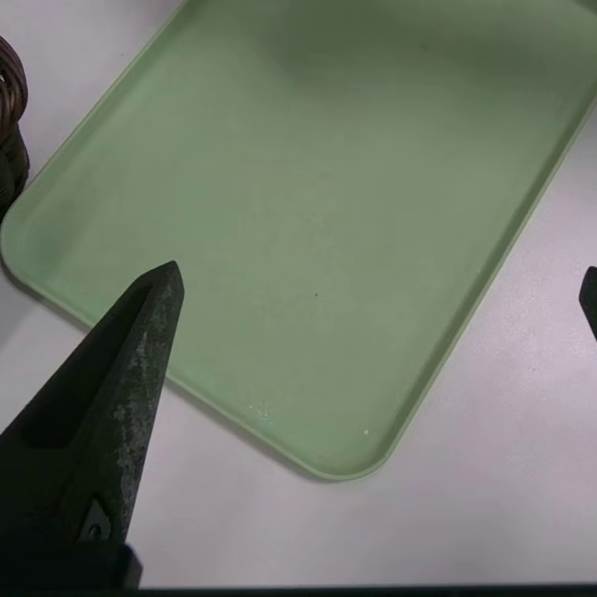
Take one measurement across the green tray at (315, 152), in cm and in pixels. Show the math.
Real size ≈ 27.2 cm
Edge pixels: (144, 50), (502, 260)
Size in the image = √((502 − 144)² + (260 − 50)²) = 415 px
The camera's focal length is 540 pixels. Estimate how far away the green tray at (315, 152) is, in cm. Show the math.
Distance = focal length × real size / size in the image = 540 × 27.2 / 415 = 35.4 cm
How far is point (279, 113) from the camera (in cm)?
35.3
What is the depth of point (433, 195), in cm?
34.6
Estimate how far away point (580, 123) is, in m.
0.357
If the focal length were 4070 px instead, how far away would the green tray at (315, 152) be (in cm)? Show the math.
Distance = focal length × real size / size in the image = 4070 × 27.2 / 415 = 266.8 cm
